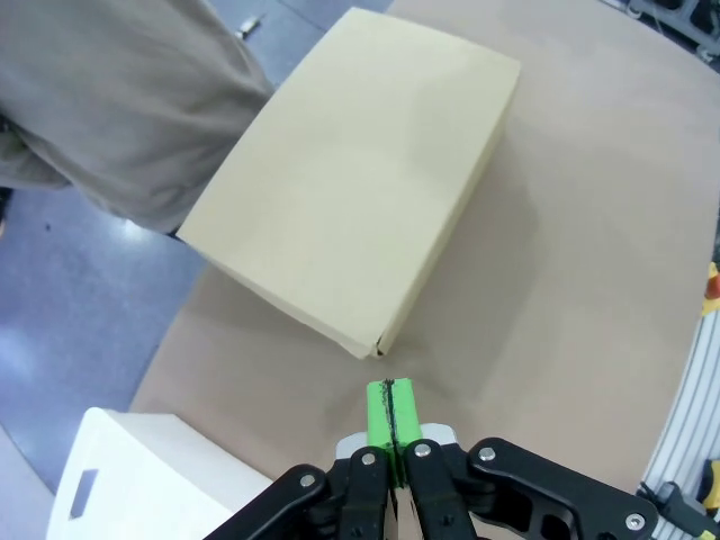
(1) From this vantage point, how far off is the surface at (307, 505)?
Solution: 8.8 centimetres
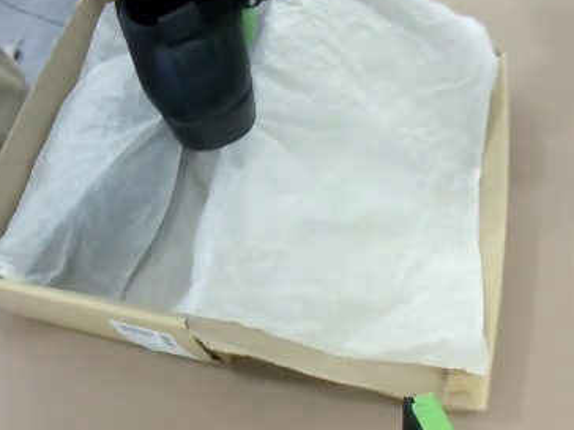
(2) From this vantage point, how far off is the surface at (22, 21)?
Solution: 198.0 centimetres
